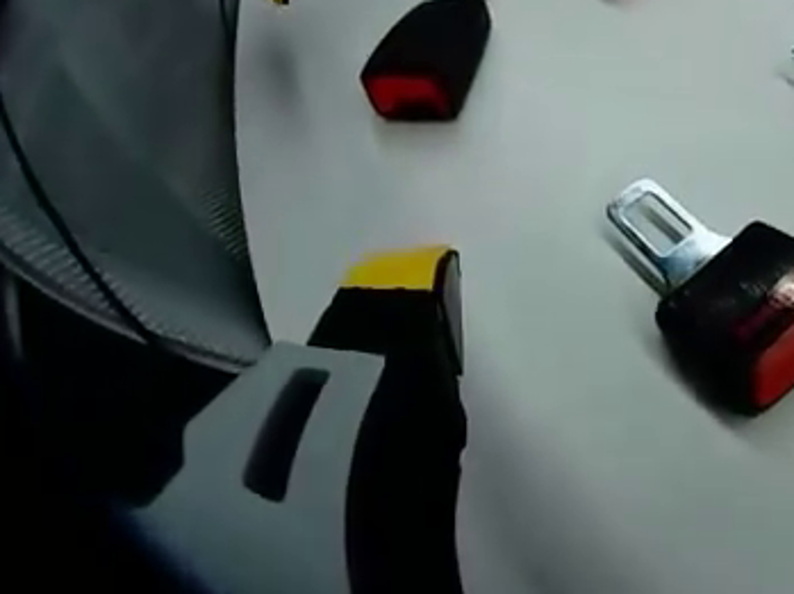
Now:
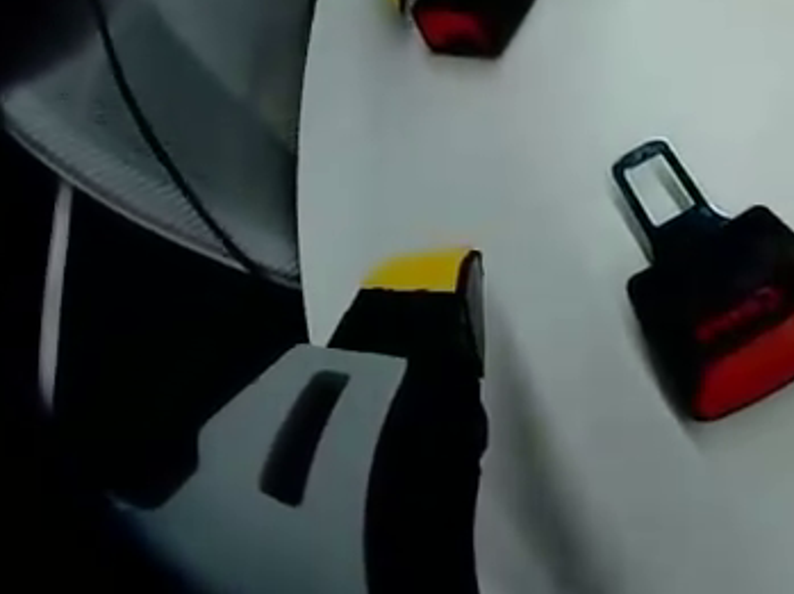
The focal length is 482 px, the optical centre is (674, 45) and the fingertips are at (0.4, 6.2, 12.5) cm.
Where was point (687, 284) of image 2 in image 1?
[711, 295]
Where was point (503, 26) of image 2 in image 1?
[457, 88]
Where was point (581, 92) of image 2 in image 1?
[551, 145]
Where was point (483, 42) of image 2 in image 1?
[440, 105]
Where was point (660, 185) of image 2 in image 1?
[656, 220]
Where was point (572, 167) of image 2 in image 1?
[559, 215]
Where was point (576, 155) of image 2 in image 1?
[561, 204]
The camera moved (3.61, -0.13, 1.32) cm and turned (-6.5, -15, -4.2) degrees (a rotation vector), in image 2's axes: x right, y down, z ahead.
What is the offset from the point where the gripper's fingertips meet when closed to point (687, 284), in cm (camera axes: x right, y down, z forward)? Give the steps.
Match in image 1: (711, 295)
Lens distortion: large, but it mostly cancels out here
Without the rotation = (711, 295) rotated by (6.5, 15, 4.2) degrees = (821, 246)
Disparity in x = 821 - 687 = 134 px
Pixels from centre = 821 - 674 = 147 px
Depth = (focal length * move right - pixels from centre * move ahead) / disparity = (482 * 3.61 - 147 * 1.32) / 134 = (1740.02 - 194.04) / 134 = 1545.98 / 134 = 11.5 cm
Right of the camera: about 0.3 cm
Down from the camera: about 6.2 cm
From the fingertips = (right, down, depth) - fingertips = (0.3, 6.2, 11.5) - (0.4, 6.2, 12.5) = (-0.1, 0.0, -1.0) cm
Would the fingertips close on that exact spot? yes
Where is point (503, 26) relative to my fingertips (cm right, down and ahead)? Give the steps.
Match in image 1: (457, 88)
Lens distortion: too large to triangulate
Estimated depth: about 21.7 cm
Right of the camera: about -8.0 cm
Down from the camera: about -0.9 cm
From the fingertips = (right, down, depth) - fingertips = (-8.0, -0.9, 21.7) - (0.4, 6.2, 12.5) = (-8.4, -7.1, 9.2) cm
Would the fingertips close on that exact spot? no
